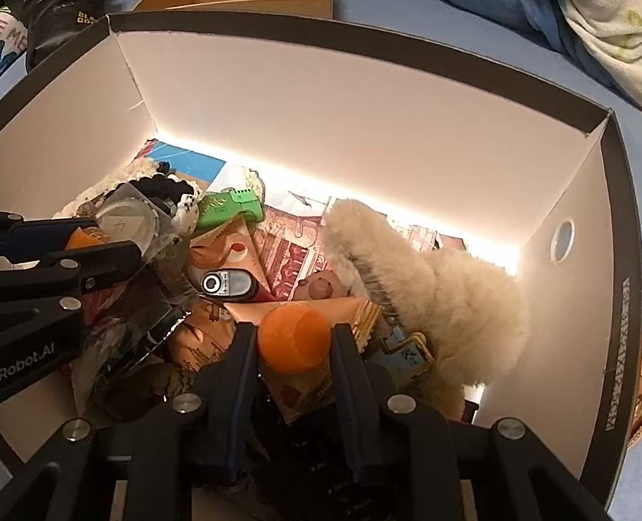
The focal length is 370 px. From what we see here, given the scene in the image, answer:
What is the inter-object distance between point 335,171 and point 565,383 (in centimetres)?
17.5

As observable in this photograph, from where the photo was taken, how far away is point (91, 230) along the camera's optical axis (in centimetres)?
15.2

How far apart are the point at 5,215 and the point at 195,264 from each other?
0.099m

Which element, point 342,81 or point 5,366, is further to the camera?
point 342,81

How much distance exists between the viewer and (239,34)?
165 millimetres

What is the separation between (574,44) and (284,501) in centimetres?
51.3

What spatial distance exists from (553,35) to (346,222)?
42.3cm

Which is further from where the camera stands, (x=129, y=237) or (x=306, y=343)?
(x=129, y=237)

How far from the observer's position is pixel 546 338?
0.132m

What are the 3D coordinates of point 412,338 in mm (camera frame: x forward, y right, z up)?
(142, 37, -31)

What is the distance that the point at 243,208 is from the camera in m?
0.218

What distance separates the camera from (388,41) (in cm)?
13.9

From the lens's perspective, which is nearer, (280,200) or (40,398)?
(40,398)

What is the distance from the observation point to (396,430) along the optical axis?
0.245 feet

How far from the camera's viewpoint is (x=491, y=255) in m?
0.214

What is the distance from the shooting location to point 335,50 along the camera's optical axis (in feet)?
0.504

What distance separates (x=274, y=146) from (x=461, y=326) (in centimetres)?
16.2

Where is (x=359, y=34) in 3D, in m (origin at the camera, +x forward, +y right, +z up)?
(0.141, 0.019, 0.100)

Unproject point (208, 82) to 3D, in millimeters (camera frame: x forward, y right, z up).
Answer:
(205, -70, 112)

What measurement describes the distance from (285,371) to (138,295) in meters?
0.089

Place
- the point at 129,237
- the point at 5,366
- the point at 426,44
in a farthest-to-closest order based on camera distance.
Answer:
the point at 129,237 > the point at 426,44 > the point at 5,366

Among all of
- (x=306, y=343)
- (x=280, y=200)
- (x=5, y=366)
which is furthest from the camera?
(x=280, y=200)

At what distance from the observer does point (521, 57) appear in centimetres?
33.0
